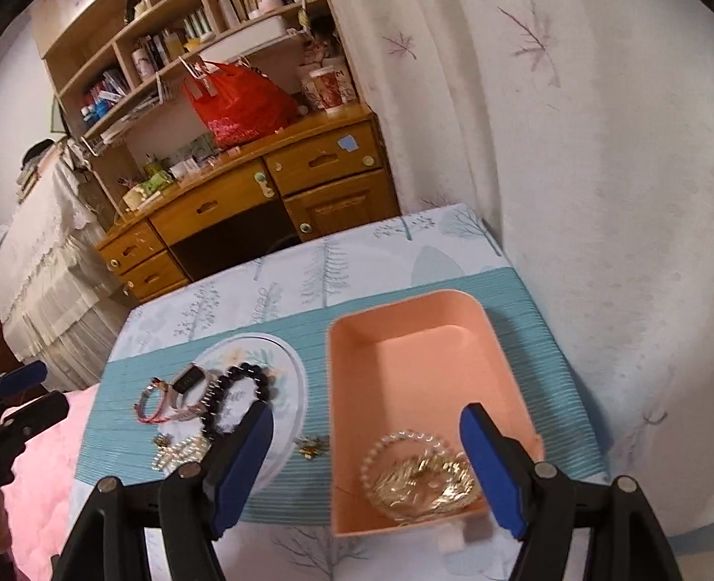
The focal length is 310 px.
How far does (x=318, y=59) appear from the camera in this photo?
0.98 meters

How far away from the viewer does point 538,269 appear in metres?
0.24

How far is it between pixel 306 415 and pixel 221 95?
101.4 centimetres

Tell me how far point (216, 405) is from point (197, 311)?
19.5 centimetres

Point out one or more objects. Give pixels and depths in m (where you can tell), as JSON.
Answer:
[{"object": "pink tray", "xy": [415, 351], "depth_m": 0.270}, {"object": "white curtain", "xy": [594, 151], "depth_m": 0.117}, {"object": "clear bead bracelet", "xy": [406, 440]}, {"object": "small gold brooch", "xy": [307, 449], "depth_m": 0.227}]

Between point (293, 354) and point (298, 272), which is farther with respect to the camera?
point (298, 272)

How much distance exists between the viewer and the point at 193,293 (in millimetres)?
474

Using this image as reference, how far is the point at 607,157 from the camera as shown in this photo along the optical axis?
0.11m

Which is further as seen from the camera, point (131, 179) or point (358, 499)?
point (131, 179)

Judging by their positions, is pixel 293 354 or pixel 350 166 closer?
pixel 293 354

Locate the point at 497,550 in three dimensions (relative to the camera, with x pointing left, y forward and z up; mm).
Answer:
(-92, 133, -167)

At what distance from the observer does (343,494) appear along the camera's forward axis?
0.16 m

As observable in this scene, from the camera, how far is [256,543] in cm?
17.7

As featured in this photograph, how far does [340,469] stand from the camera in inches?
6.82

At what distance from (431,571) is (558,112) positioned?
11.62 inches

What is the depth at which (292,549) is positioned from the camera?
0.17 m

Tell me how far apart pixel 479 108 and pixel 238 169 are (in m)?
0.76

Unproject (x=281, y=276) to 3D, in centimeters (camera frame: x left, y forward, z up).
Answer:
(10.5, 42.0, 2.1)
